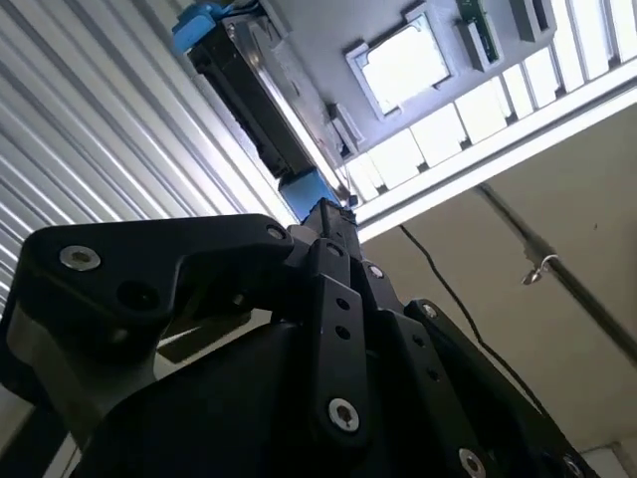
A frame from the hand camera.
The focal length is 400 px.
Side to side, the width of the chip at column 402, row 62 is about 5.2cm.
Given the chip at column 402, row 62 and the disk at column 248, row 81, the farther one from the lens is the chip.
